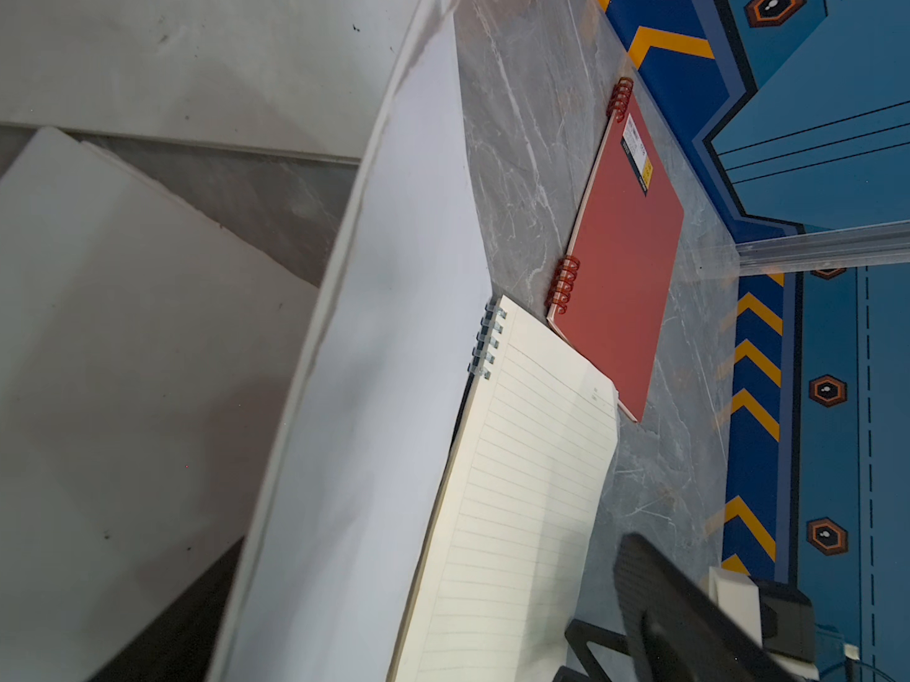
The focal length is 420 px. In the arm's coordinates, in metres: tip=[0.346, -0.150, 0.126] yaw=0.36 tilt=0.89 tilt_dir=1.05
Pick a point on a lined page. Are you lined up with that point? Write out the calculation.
Lined page: pixel (538, 435)
Going straight down, the gripper lands at: (265, 462)
Gap right in the picture ≈ 0.192 m
Gap up in the picture ≈ -0.016 m (measured parallel to the ground, though from here the point appears above the landing spot)
Picture right, in the arm's axes = (cos(yaw), sin(yaw)) = (cos(0.36), sin(0.36)) = (0.936, 0.352)
Picture up, in the arm's axes = (-sin(yaw), cos(yaw)) = (-0.352, 0.936)
Move = gap right * picture right + gap up * picture up = 0.192 * (0.936, 0.352) + (-0.016) * (-0.352, 0.936) = (0.185, 0.053) m
Target = tip + move = (0.346, -0.150) + (0.185, 0.053) = (0.531, -0.097) m
Distance to move = sqrt(0.185^2 + 0.053^2) = 0.192 m
Lined up (within 0.02 m)? 0.192 >= 0.02, so no
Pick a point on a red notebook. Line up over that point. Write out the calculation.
Red notebook: pixel (608, 295)
Going straight down, the gripper lands at: (265, 462)
Gap right in the picture ≈ 0.299 m
Gap up in the picture ≈ 0.087 m
Picture right, in the arm's axes = (cos(yaw), sin(yaw)) = (cos(0.36), sin(0.36)) = (0.936, 0.352)
Picture up, in the arm's axes = (-sin(yaw), cos(yaw)) = (-0.352, 0.936)
Move = gap right * picture right + gap up * picture up = 0.299 * (0.936, 0.352) + 0.087 * (-0.352, 0.936) = (0.249, 0.187) m
Target = tip + move = (0.346, -0.150) + (0.249, 0.187) = (0.595, 0.037) m
Distance to move = sqrt(0.249^2 + 0.187^2) = 0.311 m
Lined up to begin with (within 0.02 m)? 0.311 >= 0.02, so no
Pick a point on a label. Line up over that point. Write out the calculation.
Label: pixel (633, 144)
Going straight down, the gripper lands at: (265, 462)
Gap right in the picture ≈ 0.348 m
Gap up in the picture ≈ 0.233 m
Picture right, in the arm's axes = (cos(yaw), sin(yaw)) = (cos(0.36), sin(0.36)) = (0.936, 0.352)
Picture up, in the arm's axes = (-sin(yaw), cos(yaw)) = (-0.352, 0.936)
Move = gap right * picture right + gap up * picture up = 0.348 * (0.936, 0.352) + 0.233 * (-0.352, 0.936) = (0.244, 0.341) m
Target = tip + move = (0.346, -0.150) + (0.244, 0.341) = (0.590, 0.191) m
Distance to move = sqrt(0.244^2 + 0.341^2) = 0.419 m
Lined up to begin with (within 0.02 m)? 0.419 >= 0.02, so no
